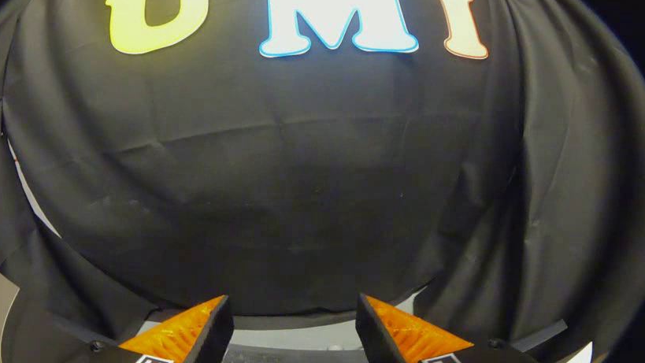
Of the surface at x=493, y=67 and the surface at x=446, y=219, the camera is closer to the surface at x=493, y=67.
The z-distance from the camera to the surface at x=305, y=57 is 51.5 centimeters.
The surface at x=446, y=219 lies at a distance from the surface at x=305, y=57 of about 72.6 centimeters.
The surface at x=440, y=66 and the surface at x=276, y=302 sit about 104.0 centimeters from each other.
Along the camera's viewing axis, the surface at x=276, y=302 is 86.3 centimeters out.
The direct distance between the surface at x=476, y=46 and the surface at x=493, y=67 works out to 9.7 centimeters.
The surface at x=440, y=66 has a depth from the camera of 55.6 centimeters.
